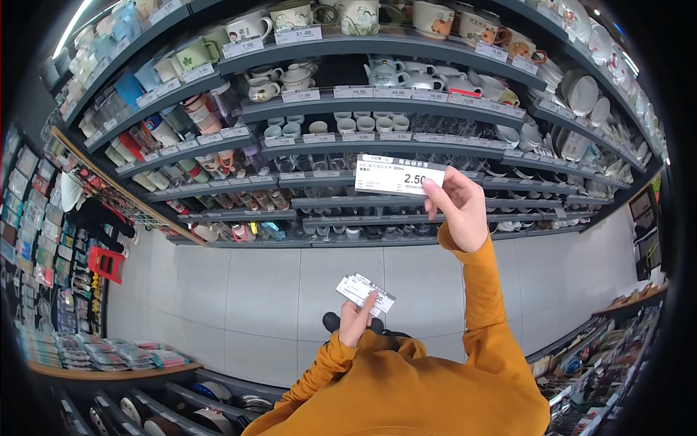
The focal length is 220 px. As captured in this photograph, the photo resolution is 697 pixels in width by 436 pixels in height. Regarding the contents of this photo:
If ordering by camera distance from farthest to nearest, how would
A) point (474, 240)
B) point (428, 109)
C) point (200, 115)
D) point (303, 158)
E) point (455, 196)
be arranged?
point (303, 158)
point (428, 109)
point (200, 115)
point (455, 196)
point (474, 240)

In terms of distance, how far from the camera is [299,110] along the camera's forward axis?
696 millimetres

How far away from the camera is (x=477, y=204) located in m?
0.222

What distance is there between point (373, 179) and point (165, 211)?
1.509m

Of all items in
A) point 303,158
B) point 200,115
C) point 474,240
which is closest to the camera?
point 474,240

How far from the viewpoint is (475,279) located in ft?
0.929

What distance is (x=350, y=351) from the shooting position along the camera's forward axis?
381mm

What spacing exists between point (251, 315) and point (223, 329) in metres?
0.303

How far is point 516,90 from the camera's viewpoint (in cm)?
51.0

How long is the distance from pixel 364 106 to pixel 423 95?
258 millimetres

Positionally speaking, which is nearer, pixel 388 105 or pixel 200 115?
pixel 200 115

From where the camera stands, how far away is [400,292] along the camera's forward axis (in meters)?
1.419

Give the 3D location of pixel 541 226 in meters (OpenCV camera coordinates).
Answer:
(1.829, 0.033, 1.344)

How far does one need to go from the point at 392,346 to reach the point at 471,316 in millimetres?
295

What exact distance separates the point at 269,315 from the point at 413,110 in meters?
1.555

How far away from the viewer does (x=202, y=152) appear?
28.76 inches

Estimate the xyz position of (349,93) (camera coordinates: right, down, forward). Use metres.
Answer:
(0.034, -0.334, 0.505)

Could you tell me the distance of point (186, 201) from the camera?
1101 millimetres

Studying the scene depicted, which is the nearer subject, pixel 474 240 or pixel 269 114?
pixel 474 240

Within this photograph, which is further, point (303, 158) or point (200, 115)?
point (303, 158)

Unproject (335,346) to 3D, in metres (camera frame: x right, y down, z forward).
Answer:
(-0.001, 0.237, 0.380)

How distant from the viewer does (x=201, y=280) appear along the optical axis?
64.20 inches

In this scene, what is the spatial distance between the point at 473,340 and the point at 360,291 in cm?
25.0
